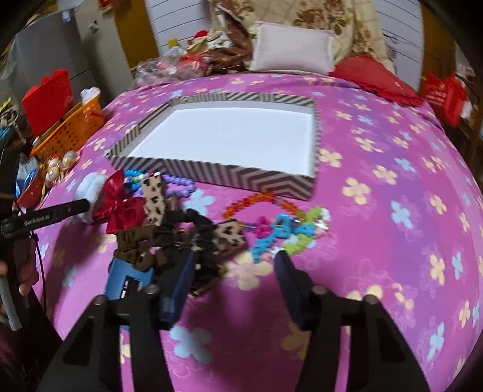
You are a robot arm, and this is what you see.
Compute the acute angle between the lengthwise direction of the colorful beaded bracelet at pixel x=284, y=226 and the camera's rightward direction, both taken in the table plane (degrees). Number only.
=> 20
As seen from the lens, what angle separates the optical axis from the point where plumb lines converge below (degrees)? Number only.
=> 40
